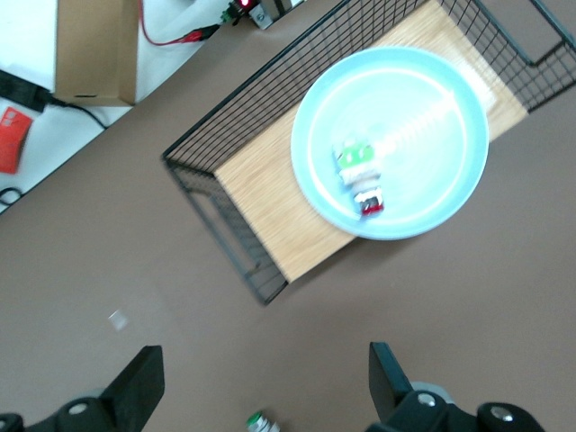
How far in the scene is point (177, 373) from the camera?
1.871ft

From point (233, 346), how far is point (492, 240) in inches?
16.33

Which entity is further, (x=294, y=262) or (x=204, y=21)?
(x=204, y=21)

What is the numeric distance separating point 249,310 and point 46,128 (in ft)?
1.57

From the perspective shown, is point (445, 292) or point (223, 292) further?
point (223, 292)

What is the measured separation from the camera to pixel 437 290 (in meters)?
0.49

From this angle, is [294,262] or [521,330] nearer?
[294,262]

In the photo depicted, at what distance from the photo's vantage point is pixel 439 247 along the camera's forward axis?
49.4 centimetres

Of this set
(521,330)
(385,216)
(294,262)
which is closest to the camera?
(385,216)

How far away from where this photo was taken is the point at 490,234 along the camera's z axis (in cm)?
48.1

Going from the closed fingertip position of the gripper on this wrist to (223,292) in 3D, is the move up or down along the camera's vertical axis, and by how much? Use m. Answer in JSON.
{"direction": "down", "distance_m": 0.053}

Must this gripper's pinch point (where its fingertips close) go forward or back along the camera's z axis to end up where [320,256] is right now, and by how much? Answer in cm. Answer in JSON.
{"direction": "forward", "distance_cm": 20.0}

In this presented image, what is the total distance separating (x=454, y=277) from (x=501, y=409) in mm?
430

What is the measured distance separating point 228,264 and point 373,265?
22.3cm

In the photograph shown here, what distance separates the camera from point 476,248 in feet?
1.59

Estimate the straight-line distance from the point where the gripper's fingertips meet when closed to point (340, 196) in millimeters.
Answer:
215

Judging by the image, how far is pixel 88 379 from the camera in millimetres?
602

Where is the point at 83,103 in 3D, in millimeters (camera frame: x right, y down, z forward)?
(-351, -196, 584)

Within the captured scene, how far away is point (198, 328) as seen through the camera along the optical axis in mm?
563

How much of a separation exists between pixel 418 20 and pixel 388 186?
16.7cm

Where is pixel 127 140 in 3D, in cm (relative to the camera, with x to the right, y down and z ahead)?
(-27.4, -13.3, 58.2)

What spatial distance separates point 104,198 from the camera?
1.941 feet

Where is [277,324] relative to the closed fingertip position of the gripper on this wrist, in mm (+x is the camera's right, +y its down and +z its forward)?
(-10, 99, 375)

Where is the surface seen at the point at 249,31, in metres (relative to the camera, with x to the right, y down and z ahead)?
(-0.064, -0.293, 0.540)

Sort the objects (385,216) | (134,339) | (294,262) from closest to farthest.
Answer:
(385,216) → (294,262) → (134,339)

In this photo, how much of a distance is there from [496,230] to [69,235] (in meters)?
0.68

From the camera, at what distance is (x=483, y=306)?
48.3cm
